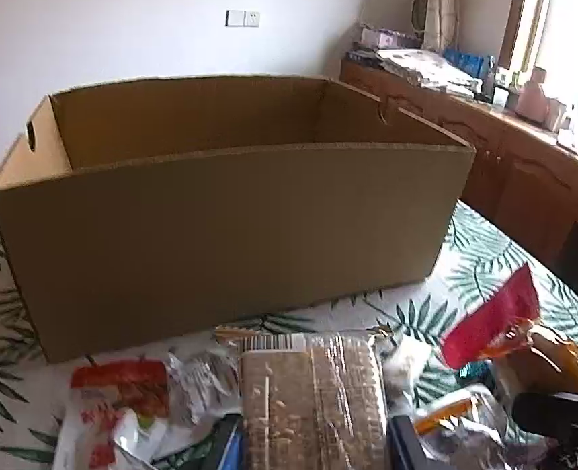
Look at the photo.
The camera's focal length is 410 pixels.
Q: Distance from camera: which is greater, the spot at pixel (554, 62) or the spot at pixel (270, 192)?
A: I think the spot at pixel (554, 62).
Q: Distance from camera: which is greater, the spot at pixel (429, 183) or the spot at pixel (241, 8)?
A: I think the spot at pixel (241, 8).
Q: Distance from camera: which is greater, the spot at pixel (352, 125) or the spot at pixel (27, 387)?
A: I think the spot at pixel (352, 125).
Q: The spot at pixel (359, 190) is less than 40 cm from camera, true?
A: yes
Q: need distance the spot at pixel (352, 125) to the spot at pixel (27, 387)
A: Just about 37.1 cm.
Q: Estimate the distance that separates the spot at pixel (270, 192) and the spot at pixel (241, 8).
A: Somewhere around 200.9 cm.
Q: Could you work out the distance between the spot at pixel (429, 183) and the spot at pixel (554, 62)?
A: Around 188.7 cm, point to point.
